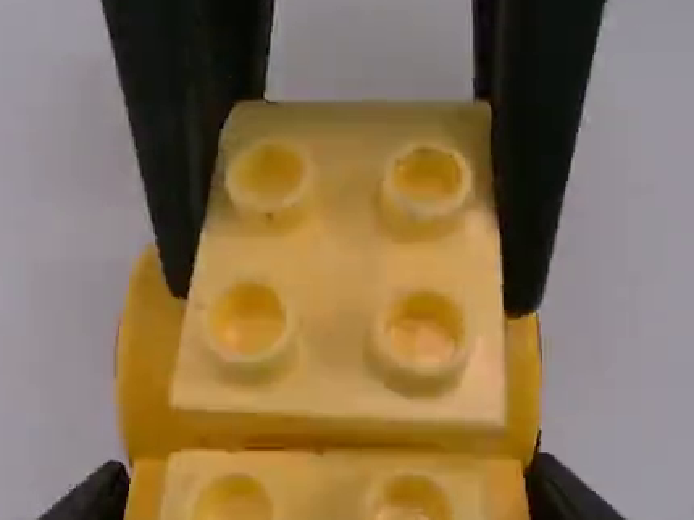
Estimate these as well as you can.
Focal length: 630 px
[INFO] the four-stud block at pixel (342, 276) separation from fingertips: 4.4 centimeters
